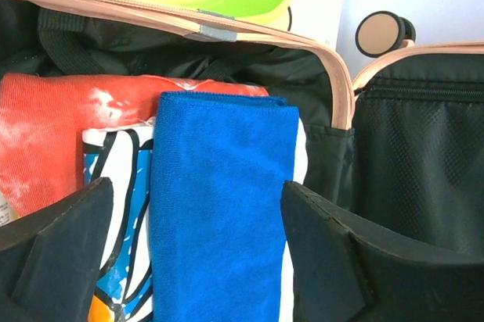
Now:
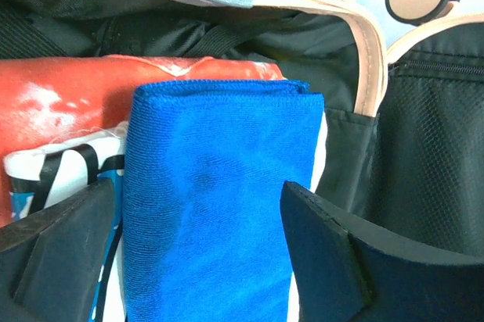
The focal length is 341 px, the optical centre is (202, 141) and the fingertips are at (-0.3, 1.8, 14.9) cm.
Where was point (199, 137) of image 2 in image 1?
[203, 129]
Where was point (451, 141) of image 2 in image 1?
[412, 148]
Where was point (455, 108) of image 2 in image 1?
[412, 121]
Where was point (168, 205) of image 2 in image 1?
[181, 179]
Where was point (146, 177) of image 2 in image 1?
[165, 155]
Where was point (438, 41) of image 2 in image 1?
[395, 69]
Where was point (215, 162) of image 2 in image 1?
[215, 150]
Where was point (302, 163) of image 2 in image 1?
[284, 161]
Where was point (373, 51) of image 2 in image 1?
[340, 76]
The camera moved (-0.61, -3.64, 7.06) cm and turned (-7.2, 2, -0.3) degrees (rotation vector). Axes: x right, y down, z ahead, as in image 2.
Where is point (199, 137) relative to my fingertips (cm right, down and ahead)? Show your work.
Match in image 1: (203, 129)
Lens distortion: small
Without the rotation = (203, 129) rotated by (7.2, -2, 0.3) degrees = (191, 86)
Disparity in y = 86 - 137 = -51 px
Pixels from centre = 86 - 141 = -55 px
Depth = (focal length * move down - pixels from centre * move ahead) / disparity = (341 * (-3.64) - (-55) * 7.06) / (-51) = (-1241.24 - (-388.3)) / (-51) = -852.94 / (-51) = 16.7 cm
Right of the camera = (x - centre x) * depth / focal length = (199 - 202) * 16.7 / 341 = -0.1 cm
Down from the camera = (y - centre y) * depth / focal length = (137 - 141) * 16.7 / 341 = -0.2 cm
From the fingertips = (right, down, depth) - fingertips = (-0.1, -0.2, 16.7) - (-0.3, 1.8, 14.9) = (0.2, -2.0, 1.8) cm
If I closed now, would that point be between the fingertips? no
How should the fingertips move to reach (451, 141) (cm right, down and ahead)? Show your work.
Match in image 1: (412, 148)
Lens distortion: small
Without the rotation = (412, 148) rotated by (7.2, -2, 0.3) degrees = (397, 106)
Disparity in x = 397 - 451 = -54 px
Pixels from centre = 397 - 202 = 195 px
Depth = (focal length * move right - pixels from centre * move ahead) / disparity = (341 * (-0.61) - 195 * 7.06) / (-54) = (-208.01 - 1376.7) / (-54) = -1584.71 / (-54) = 29.3 cm
Right of the camera: about 21.7 cm
Down from the camera: about 0.0 cm
From the fingertips = (right, down, depth) - fingertips = (21.7, 0.0, 29.3) - (-0.3, 1.8, 14.9) = (22.0, -1.8, 14.4) cm
If I closed now, would that point be between the fingertips? no
